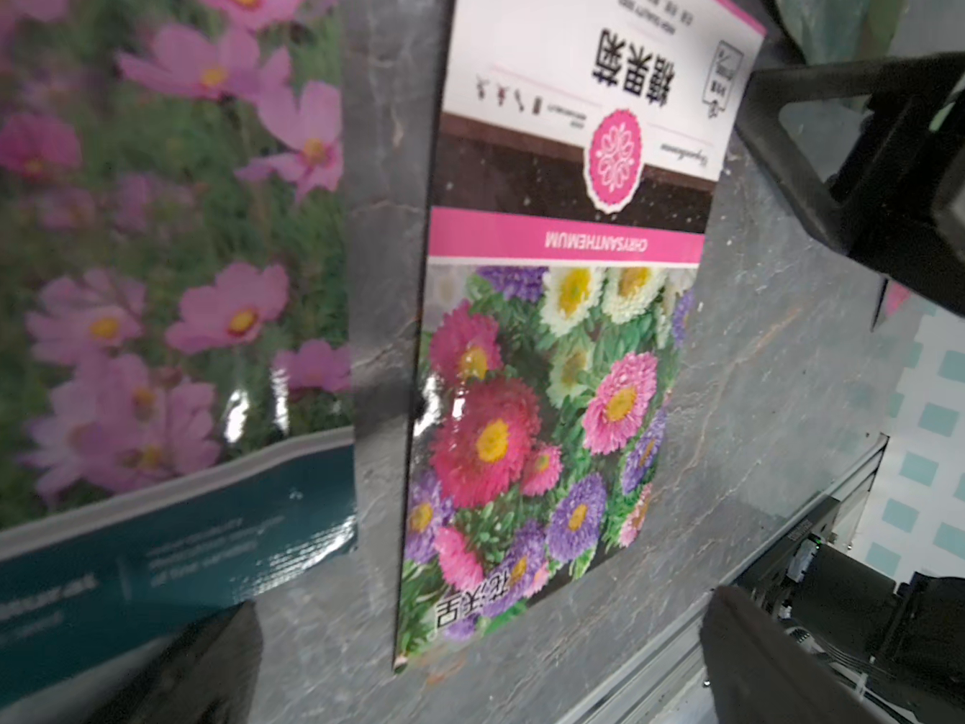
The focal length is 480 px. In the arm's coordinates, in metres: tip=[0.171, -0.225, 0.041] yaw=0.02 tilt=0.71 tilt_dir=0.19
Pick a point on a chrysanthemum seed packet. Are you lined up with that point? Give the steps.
Chrysanthemum seed packet: pixel (603, 52)
Where the gripper would land, going straight down: (399, 541)
Gap right in the image ≈ 0.060 m
Gap up in the image ≈ 0.102 m
Image right, in the arm's axes = (cos(yaw), sin(yaw)) = (cos(0.02), sin(0.02)) = (1.000, 0.020)
Image up, in the arm's axes = (-sin(yaw), cos(yaw)) = (-0.020, 1.000)
Move = gap right × image right + gap up × image up = 0.060 × (1.000, 0.020) + 0.102 × (-0.020, 1.000) = (0.058, 0.103) m
New position = tip + move = (0.171, -0.225) + (0.058, 0.103) = (0.229, -0.122) m
Length of the move = √(0.058² + 0.103²) = 0.118 m
Lined up (within 0.02 m)? 0.118 ≥ 0.02, so no
